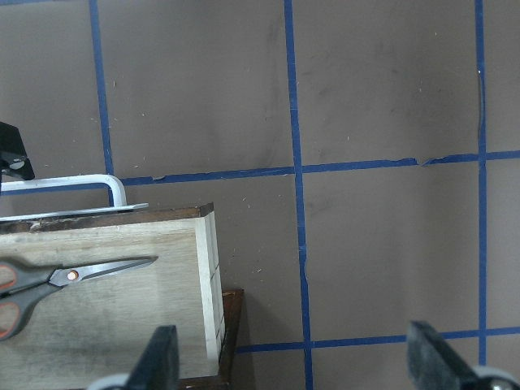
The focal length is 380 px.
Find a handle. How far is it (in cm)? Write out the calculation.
Position in the image: (17, 306)
Edge pixels: (10, 294), (31, 315)
Apparent size = sqrt((31 - 10)^2 + (315 - 294)^2) = 30 px
Physical size ≈ 2.8 cm
Depth = focal length * physical size / apparent size = 380 * 2.8 / 30 = 35.5 cm
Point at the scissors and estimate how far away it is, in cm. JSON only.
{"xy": [28, 284], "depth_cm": 36.7}
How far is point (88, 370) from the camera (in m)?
0.378
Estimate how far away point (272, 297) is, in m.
0.504
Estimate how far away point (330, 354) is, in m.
0.512
